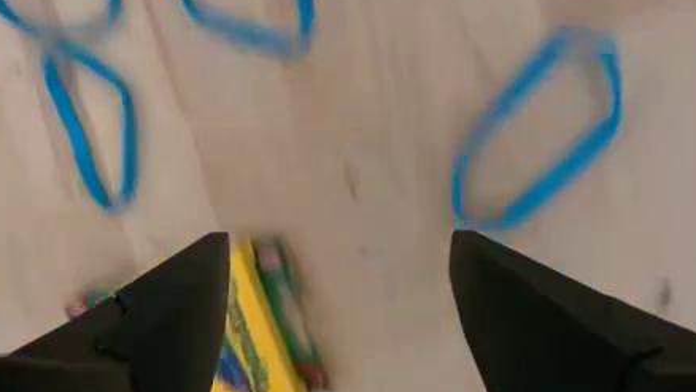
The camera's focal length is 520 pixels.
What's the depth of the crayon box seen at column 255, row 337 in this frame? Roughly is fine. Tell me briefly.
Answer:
Maybe 213 millimetres.
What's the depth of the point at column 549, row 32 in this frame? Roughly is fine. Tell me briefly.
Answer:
Maybe 178 millimetres.
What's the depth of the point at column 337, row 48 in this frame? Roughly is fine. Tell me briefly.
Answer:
Maybe 193 millimetres.
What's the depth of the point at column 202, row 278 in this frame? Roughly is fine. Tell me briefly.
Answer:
Maybe 82 millimetres.
